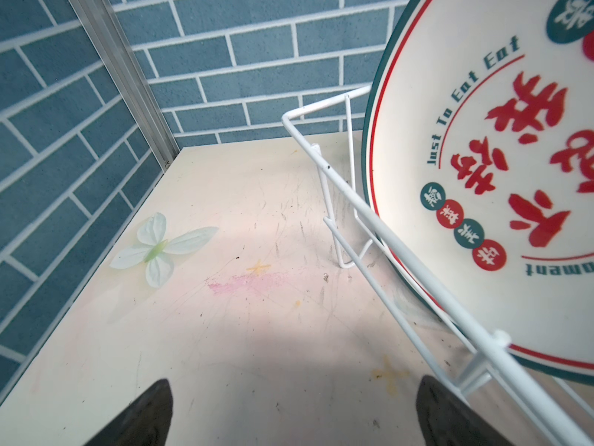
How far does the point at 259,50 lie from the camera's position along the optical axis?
0.38 meters

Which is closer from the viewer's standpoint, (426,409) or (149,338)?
(426,409)

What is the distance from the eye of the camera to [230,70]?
1.295 feet

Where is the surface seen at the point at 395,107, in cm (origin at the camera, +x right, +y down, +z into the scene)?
(6.9, -7.3, 18.1)

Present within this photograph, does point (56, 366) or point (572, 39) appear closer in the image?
point (572, 39)

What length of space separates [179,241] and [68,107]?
0.23 m

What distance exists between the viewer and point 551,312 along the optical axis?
128 millimetres

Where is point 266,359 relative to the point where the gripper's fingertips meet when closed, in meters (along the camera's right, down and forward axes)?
(-0.021, 0.038, 0.091)

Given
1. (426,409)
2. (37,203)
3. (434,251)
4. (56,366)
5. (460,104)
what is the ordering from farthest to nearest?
(37,203) → (56,366) → (434,251) → (460,104) → (426,409)

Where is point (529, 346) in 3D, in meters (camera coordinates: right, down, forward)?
(0.126, 0.062, 0.132)

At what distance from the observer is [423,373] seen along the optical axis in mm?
162

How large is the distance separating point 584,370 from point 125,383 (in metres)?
0.28

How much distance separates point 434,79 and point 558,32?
0.05 metres

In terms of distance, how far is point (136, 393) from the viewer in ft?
0.58

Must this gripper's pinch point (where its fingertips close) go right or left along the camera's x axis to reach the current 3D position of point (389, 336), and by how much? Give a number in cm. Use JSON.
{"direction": "right", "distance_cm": 7.1}

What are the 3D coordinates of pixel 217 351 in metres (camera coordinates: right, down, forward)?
(-0.063, 0.096, 0.190)

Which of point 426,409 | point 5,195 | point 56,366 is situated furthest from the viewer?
point 5,195

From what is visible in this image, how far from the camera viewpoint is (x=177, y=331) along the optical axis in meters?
0.21

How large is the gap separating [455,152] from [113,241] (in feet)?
1.41

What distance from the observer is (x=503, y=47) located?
0.13 meters

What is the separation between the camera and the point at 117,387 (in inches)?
7.11

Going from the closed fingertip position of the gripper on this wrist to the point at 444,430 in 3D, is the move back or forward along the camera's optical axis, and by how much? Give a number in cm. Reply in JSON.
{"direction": "back", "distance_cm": 1.7}

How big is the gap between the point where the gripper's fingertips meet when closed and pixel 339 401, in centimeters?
8.9

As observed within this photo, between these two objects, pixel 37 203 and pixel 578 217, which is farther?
pixel 37 203

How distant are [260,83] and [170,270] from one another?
0.970 ft

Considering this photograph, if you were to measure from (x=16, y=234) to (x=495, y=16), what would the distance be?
0.42 meters

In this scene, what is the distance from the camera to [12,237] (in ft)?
0.82
